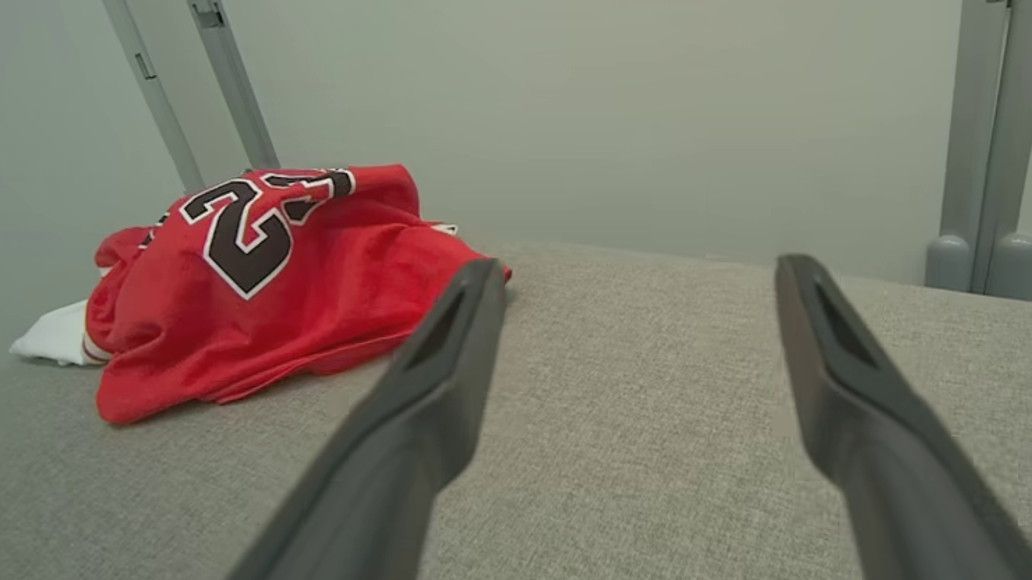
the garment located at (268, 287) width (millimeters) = 106
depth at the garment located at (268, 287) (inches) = 13
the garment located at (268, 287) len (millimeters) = 204
